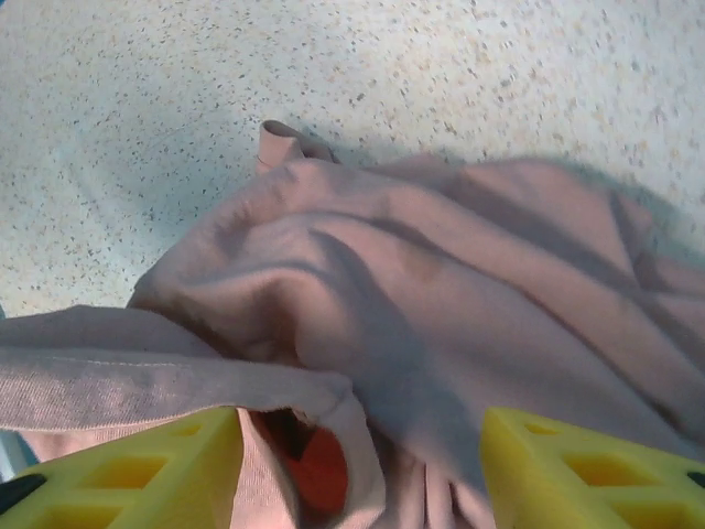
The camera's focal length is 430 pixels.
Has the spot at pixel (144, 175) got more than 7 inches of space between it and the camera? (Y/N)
Y
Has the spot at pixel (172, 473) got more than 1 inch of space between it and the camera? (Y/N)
Y
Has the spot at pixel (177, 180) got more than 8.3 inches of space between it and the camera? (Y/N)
Y
